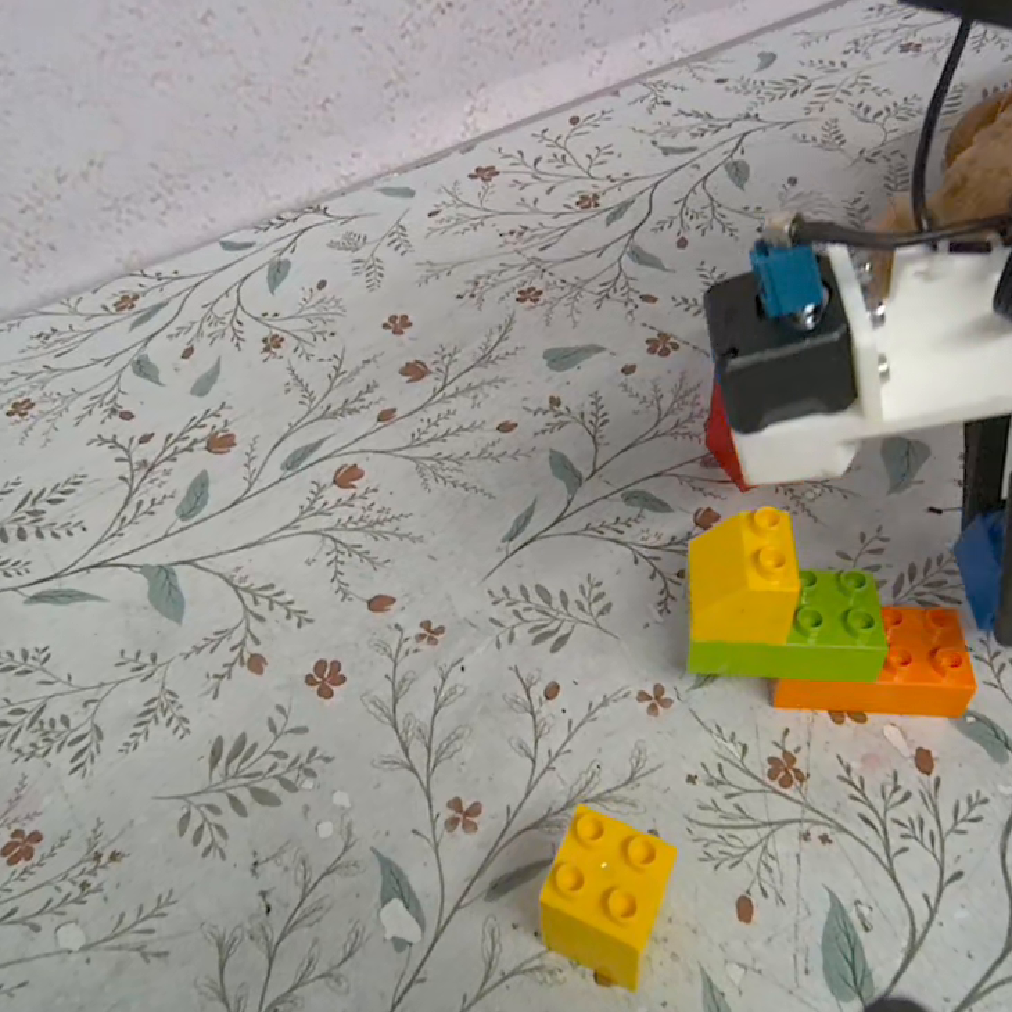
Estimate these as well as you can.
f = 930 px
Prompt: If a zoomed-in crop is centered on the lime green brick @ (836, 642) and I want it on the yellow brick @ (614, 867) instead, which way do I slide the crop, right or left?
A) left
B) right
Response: A)

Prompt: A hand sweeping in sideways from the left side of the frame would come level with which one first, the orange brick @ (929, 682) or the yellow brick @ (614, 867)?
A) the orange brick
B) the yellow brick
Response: B)

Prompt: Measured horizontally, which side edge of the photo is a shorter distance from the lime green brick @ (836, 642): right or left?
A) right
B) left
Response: A)

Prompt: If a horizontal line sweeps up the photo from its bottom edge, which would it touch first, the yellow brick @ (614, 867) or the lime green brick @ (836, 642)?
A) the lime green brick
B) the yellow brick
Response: B)

